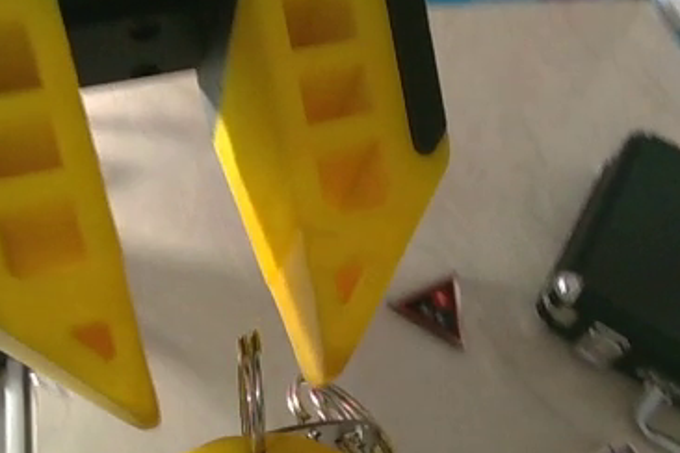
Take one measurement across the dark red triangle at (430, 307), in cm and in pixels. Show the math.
True size ≈ 4.4 cm
Endpoints: (422, 290), (446, 341)
Size in pixels = √((446 - 422)² + (341 - 290)²) = 56 px
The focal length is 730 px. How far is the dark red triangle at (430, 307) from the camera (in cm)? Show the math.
Depth = focal length × true size / size in pixels = 730 × 4.4 / 56 = 57.4 cm
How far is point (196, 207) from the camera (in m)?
0.628
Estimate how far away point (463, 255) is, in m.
0.625
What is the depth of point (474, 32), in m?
0.792
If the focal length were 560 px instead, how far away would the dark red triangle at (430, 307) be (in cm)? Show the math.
Depth = focal length × true size / size in pixels = 560 × 4.4 / 56 = 44.0 cm
